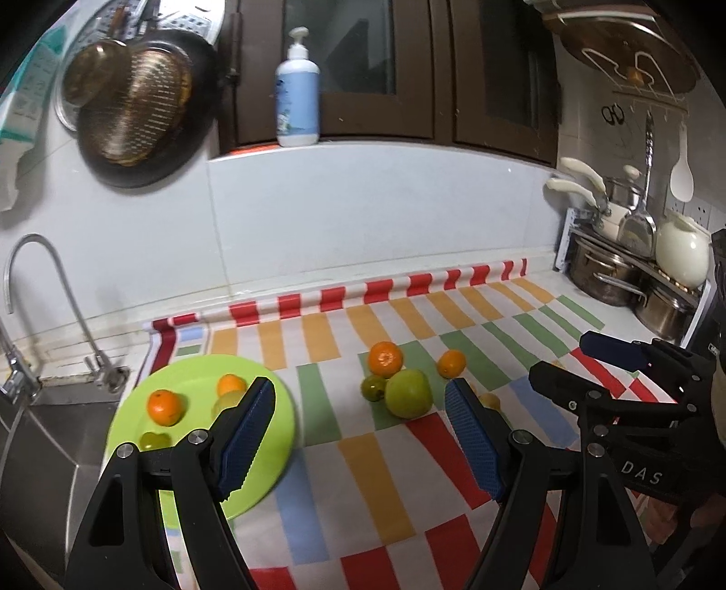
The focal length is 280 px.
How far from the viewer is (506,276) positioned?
526 mm

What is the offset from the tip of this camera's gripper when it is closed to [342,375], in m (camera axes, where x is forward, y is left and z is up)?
(0.188, 0.020, -0.043)

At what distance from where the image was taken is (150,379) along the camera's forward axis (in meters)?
0.27

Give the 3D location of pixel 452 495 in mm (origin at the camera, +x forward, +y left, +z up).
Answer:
(188, -79, -158)

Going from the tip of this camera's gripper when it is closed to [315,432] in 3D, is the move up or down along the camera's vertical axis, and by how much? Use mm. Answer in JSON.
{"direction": "down", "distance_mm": 86}

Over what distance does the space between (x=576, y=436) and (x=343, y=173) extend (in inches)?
17.49

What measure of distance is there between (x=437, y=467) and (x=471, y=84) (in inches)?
24.36

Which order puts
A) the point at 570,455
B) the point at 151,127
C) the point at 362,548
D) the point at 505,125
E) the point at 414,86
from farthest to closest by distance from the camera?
the point at 505,125
the point at 414,86
the point at 151,127
the point at 362,548
the point at 570,455

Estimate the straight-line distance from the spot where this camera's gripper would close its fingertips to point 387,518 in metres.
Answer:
0.14

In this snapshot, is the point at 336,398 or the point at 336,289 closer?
the point at 336,398

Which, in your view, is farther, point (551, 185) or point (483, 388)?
point (551, 185)

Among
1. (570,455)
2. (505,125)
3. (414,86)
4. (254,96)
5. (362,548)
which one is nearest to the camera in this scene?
(570,455)

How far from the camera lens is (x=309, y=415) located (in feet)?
0.88

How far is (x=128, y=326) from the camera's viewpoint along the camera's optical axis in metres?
0.34

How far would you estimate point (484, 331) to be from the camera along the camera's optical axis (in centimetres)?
38.5

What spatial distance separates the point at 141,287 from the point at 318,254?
11.52 inches

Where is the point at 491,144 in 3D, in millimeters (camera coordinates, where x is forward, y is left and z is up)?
(459, -273, 341)

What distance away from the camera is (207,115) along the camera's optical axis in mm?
244

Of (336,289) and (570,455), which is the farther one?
(336,289)

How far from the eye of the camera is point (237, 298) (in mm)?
395

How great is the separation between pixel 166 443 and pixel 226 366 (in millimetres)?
123

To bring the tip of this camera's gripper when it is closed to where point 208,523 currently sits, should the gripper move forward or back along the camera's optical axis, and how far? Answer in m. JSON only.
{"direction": "back", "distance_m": 0.089}

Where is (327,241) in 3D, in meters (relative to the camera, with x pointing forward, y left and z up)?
(0.405, 0.048, 0.100)

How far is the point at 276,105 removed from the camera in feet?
1.08

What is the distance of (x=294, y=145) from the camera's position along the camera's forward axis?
1.087ft

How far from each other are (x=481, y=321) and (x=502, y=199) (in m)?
0.25

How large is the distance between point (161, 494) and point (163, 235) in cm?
32.7
